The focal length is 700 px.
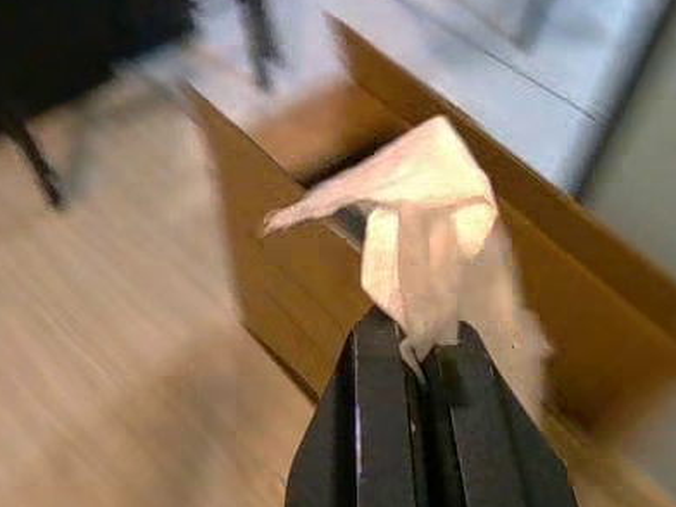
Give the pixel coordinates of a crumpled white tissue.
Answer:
(425, 230)

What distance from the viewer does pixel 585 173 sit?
55.6 cm

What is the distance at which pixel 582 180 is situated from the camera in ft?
1.85

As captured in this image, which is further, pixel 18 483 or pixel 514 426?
pixel 18 483

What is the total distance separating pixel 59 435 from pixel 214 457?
0.18 meters

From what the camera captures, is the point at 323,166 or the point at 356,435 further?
the point at 323,166

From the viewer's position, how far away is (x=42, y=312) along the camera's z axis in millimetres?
905

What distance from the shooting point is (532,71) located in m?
1.19

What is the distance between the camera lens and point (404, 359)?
0.295 feet

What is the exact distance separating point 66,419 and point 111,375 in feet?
0.23

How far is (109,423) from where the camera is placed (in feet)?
2.75

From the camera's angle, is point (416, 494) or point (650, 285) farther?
point (650, 285)

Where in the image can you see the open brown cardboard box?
(575, 299)

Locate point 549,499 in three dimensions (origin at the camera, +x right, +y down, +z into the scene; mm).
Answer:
(22, 25, 73)

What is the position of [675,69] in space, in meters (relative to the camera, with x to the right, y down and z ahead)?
(0.220, -0.120, 0.451)

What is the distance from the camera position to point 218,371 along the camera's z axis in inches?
34.51

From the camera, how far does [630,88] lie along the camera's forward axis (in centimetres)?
48.4

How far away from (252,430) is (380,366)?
0.78 metres

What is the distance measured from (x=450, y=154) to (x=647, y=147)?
0.43m
